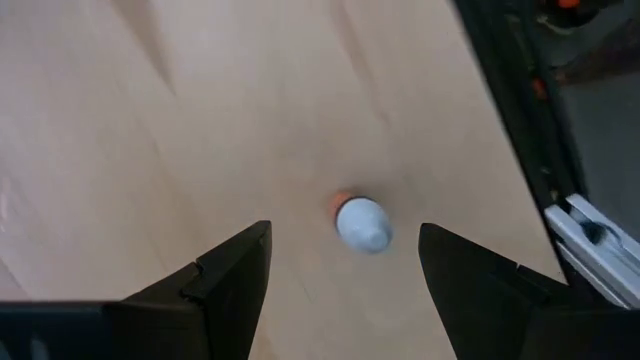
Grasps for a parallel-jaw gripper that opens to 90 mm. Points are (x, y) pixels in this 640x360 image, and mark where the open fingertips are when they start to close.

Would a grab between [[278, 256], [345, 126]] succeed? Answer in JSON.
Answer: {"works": false, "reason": "slips"}

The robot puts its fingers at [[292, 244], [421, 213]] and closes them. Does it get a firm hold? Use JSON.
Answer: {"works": true}

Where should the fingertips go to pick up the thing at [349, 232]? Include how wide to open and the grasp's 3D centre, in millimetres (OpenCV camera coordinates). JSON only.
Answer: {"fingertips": [[314, 245], [394, 184]], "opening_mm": 39, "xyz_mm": [12, 13, 126]}

